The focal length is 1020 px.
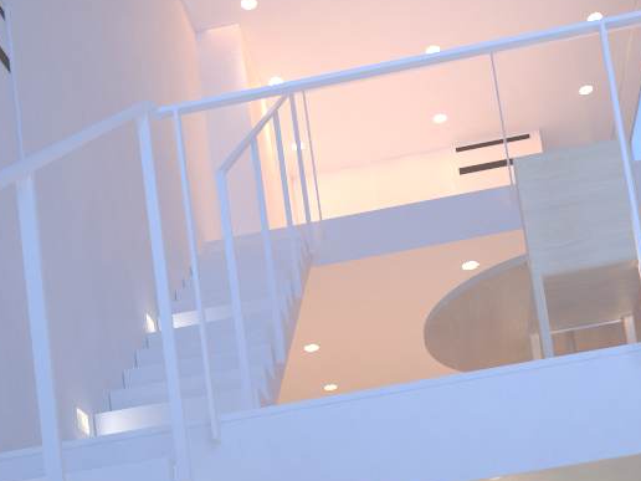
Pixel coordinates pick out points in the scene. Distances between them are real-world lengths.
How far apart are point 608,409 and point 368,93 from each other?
12.0ft

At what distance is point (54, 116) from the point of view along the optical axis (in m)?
2.58

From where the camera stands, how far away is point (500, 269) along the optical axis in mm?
2031

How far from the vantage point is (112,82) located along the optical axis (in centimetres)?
316

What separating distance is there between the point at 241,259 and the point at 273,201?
106 centimetres

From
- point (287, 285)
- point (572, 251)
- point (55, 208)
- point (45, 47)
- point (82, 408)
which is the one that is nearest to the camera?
point (572, 251)

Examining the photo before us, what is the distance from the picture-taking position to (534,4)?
468 centimetres

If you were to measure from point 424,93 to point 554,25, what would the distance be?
0.63m

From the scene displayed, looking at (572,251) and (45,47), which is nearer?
(572,251)

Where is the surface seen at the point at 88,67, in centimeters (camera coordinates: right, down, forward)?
(-57, -39, 296)

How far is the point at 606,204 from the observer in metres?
1.80

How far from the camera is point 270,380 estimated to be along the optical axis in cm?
243

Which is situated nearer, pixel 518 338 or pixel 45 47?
pixel 518 338

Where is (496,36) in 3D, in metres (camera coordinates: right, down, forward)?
(0.74, -0.78, 4.82)

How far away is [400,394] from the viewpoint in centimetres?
156

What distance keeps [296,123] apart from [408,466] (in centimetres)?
251

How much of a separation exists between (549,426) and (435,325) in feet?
2.35

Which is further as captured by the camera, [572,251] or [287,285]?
[287,285]

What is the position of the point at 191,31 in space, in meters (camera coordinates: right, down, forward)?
(-0.48, -0.72, 4.54)

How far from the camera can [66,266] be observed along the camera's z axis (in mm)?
2387

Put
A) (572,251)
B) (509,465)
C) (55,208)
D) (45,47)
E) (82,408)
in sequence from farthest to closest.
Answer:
(45,47) → (55,208) → (82,408) → (572,251) → (509,465)

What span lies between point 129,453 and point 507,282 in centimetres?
84

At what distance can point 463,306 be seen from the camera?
2.14 meters
